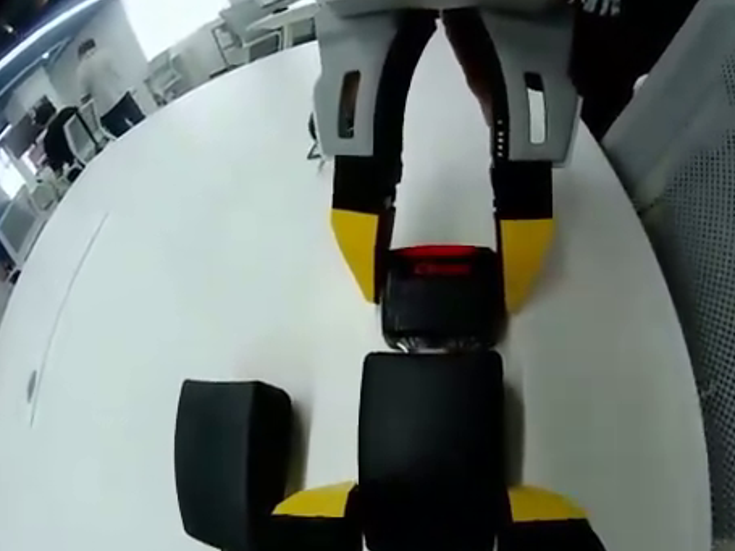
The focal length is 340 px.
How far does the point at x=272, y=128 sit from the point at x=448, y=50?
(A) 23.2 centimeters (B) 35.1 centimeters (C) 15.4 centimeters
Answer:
A
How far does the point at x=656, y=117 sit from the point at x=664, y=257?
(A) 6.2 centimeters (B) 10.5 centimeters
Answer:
B
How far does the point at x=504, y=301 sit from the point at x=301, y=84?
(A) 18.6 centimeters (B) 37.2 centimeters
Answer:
B
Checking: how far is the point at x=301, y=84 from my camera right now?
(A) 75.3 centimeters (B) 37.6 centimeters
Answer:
B
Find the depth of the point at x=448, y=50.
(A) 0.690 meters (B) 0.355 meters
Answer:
B
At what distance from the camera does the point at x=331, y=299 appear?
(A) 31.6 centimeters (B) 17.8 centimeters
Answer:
B
